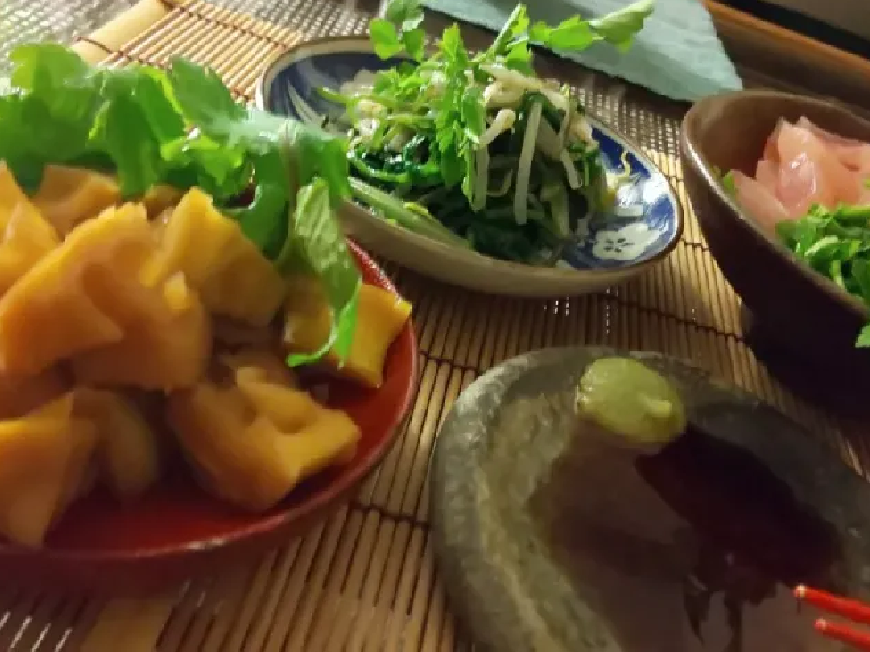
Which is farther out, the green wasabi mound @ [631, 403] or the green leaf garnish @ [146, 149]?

green wasabi mound

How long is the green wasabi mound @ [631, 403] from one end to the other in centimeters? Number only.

2.8

